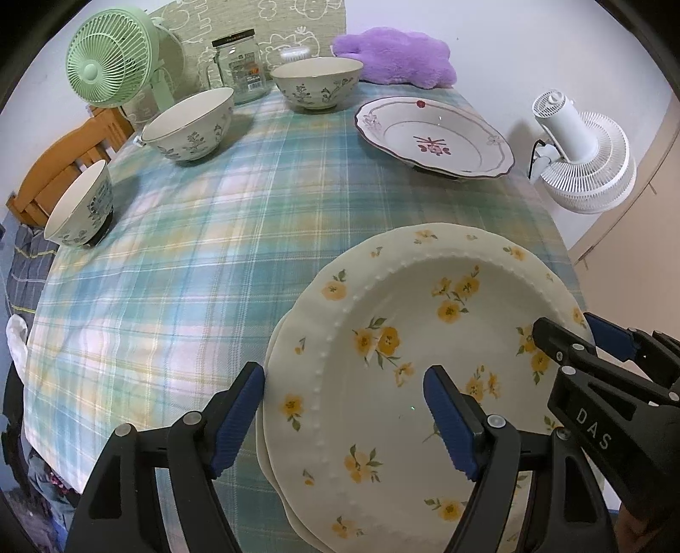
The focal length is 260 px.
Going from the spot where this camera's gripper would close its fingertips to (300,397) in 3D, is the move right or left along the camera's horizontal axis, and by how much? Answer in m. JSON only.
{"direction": "left", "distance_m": 0.019}

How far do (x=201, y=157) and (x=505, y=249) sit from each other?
346 mm

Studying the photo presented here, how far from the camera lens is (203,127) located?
0.205m

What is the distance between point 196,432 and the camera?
0.208 feet

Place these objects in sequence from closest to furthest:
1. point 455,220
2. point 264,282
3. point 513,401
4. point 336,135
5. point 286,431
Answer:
point 286,431 → point 513,401 → point 264,282 → point 455,220 → point 336,135

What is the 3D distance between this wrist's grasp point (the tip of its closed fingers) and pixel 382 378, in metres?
0.025

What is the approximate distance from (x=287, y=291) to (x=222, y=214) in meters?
0.110

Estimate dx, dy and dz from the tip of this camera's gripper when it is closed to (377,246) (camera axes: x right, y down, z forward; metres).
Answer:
(0.020, -0.063, 0.014)

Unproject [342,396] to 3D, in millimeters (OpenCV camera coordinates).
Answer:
(0, 49, 122)

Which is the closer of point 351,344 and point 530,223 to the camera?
point 351,344

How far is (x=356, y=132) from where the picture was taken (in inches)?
10.58

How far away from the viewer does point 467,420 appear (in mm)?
71

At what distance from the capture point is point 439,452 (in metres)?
0.121

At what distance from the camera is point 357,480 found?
0.104 m

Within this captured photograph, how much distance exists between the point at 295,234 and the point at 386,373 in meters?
0.128

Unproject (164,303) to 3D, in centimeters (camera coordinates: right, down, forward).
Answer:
(-14.7, 0.5, 17.9)

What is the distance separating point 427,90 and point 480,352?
0.455 meters

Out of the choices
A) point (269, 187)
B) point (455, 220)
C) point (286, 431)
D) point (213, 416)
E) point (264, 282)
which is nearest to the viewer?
point (213, 416)

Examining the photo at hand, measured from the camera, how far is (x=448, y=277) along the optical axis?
0.145 meters

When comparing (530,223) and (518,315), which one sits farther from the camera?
(530,223)

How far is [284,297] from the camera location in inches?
7.03

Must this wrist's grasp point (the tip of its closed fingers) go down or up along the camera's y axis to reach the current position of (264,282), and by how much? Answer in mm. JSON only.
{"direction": "up", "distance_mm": 45}

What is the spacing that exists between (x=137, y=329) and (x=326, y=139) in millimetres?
277

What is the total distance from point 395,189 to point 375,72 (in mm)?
307

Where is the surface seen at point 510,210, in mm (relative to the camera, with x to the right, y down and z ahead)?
(168, -86, 211)

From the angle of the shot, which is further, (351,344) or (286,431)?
(351,344)

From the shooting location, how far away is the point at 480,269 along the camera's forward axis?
14.1 cm
